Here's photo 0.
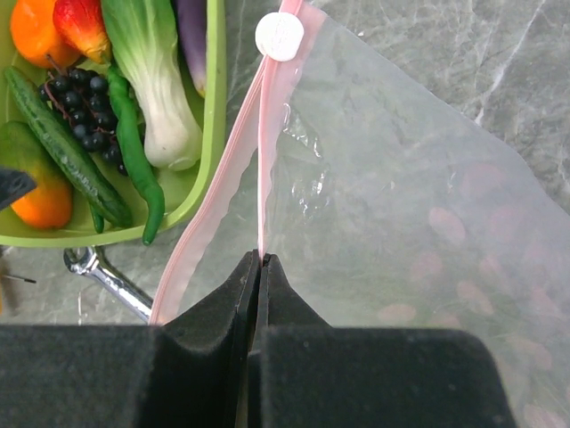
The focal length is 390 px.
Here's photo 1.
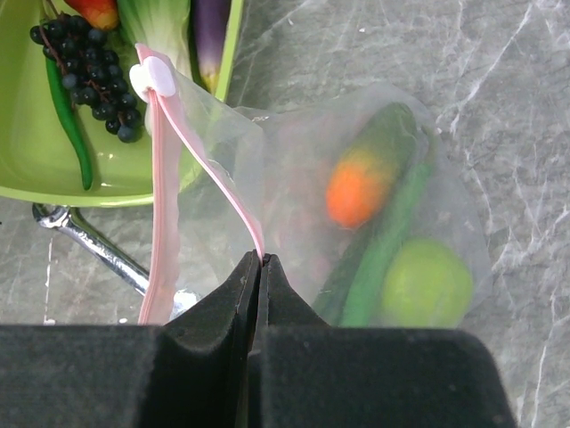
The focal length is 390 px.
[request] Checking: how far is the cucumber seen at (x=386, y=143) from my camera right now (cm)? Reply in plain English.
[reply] In this image, the depth of the cucumber seen at (x=386, y=143) is roughly 38.1 cm.
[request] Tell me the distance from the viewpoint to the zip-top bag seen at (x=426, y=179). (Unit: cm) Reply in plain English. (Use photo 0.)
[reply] The zip-top bag seen at (x=426, y=179) sits 33.9 cm from the camera.
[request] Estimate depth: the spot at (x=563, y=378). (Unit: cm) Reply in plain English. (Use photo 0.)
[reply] Looking through the camera, the spot at (x=563, y=378) is about 29.3 cm away.
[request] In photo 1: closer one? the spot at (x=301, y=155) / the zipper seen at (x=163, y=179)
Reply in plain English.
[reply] Between the spot at (x=301, y=155) and the zipper seen at (x=163, y=179), the one closer to the camera is the zipper seen at (x=163, y=179).
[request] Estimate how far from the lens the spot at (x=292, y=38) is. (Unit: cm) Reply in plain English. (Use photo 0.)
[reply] From where the picture was taken, the spot at (x=292, y=38) is about 13.8 cm away.
